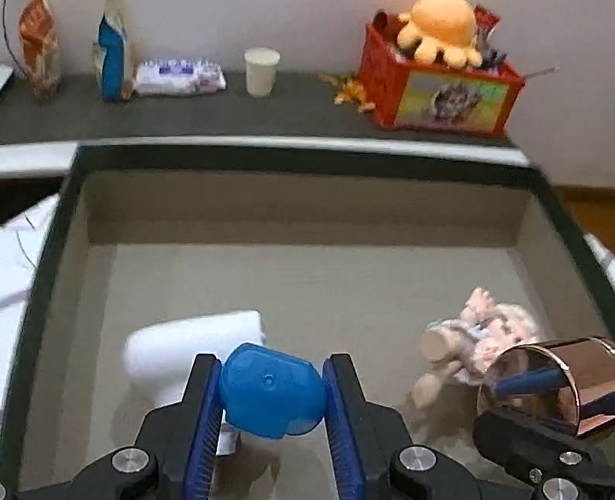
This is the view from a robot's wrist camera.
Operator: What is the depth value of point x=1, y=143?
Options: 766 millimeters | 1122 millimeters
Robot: 766 millimeters
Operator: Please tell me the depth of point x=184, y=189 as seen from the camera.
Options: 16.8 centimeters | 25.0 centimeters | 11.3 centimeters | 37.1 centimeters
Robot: 25.0 centimeters
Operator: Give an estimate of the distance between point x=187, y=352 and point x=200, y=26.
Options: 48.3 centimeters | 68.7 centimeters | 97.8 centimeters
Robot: 97.8 centimeters
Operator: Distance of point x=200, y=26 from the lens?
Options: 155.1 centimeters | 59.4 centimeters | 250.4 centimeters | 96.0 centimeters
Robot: 96.0 centimeters
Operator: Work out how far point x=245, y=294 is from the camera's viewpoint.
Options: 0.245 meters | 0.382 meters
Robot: 0.245 meters
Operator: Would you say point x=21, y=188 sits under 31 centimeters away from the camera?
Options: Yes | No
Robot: No
